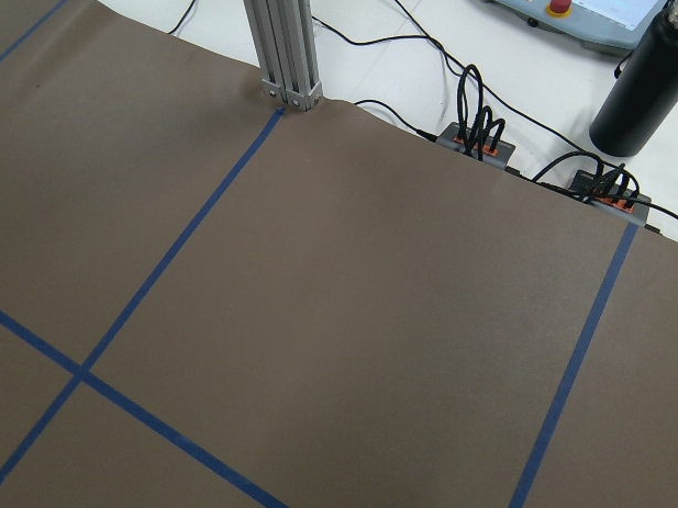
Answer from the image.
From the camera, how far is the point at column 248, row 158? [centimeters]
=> 57.9 cm
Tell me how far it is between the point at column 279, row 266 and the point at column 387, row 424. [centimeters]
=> 18.6 cm
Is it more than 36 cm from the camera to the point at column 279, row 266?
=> Yes
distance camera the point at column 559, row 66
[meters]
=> 0.745 m
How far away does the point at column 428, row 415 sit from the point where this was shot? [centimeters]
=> 44.7 cm
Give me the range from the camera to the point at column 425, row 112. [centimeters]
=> 72.7 cm
